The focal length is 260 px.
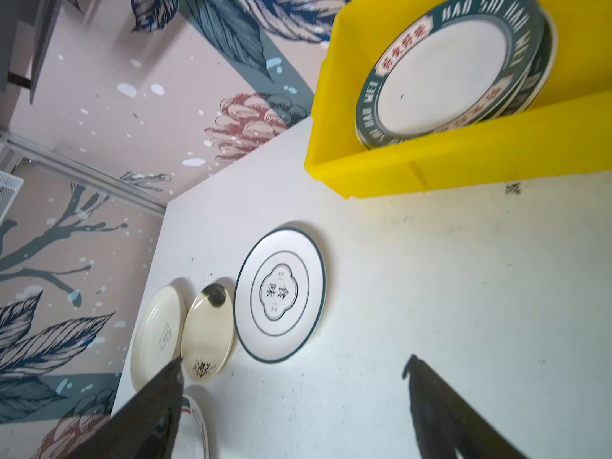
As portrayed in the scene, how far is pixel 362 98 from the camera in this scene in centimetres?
34.6

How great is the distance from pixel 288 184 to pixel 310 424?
1.083 ft

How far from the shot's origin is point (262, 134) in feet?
1.842

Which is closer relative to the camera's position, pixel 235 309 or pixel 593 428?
pixel 593 428

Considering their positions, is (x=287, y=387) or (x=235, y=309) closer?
(x=287, y=387)

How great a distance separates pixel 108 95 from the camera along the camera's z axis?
0.491 m

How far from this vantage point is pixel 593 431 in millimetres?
181

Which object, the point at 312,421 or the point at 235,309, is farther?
the point at 235,309

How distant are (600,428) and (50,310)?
913 millimetres

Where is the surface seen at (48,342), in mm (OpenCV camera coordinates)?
(-608, 248, 586)

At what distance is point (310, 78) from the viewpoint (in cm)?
44.7

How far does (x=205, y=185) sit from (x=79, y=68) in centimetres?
31.5

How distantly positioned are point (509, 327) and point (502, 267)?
4.8 cm

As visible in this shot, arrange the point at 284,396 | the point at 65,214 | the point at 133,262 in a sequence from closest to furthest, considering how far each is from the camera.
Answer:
1. the point at 284,396
2. the point at 65,214
3. the point at 133,262

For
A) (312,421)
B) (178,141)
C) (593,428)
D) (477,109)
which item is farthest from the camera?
(178,141)

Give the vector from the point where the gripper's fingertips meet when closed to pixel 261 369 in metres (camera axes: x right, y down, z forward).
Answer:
(-0.059, 0.137, 0.273)

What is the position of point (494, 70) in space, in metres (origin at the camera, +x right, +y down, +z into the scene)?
(0.173, -0.137, 0.243)

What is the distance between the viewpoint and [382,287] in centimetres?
29.8

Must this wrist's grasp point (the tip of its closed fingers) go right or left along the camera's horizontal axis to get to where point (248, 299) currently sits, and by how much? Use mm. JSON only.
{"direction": "left", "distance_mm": 90}

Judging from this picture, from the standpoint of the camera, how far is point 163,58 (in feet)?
1.400

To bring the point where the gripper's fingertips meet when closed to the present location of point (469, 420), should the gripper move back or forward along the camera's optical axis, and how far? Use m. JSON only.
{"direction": "back", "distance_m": 0.026}

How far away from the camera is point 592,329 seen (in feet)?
0.638

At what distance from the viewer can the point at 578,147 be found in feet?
0.621

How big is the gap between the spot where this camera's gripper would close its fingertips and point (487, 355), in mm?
210

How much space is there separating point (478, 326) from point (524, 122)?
0.517 feet

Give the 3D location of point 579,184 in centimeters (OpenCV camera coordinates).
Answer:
(22.8, -3.5, 22.3)

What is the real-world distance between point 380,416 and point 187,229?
58.2cm
